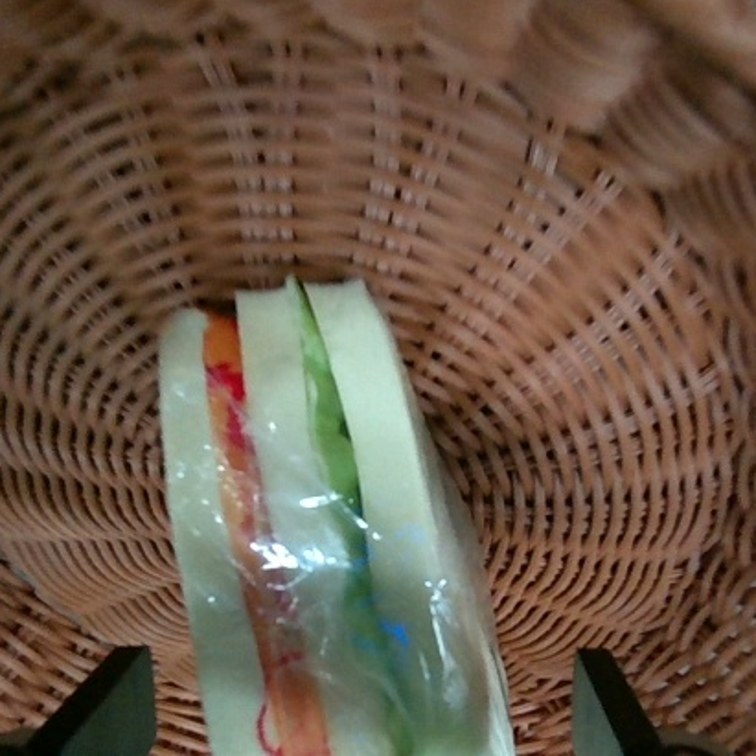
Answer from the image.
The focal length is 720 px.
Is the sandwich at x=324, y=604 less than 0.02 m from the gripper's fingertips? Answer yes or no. no
